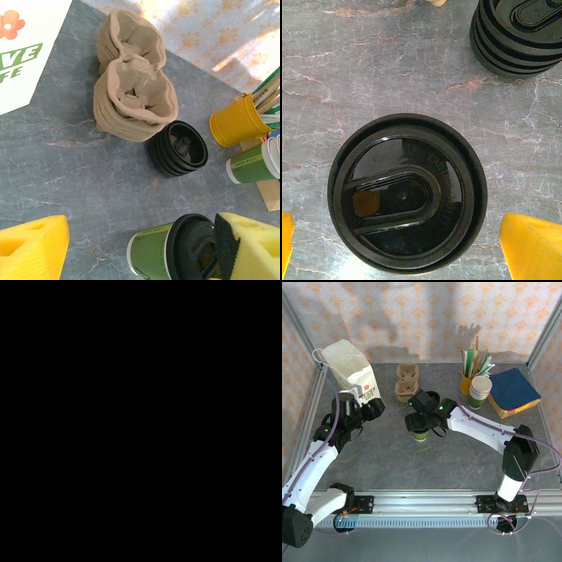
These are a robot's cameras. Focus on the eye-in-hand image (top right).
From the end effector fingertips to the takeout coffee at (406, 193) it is 26 millimeters.
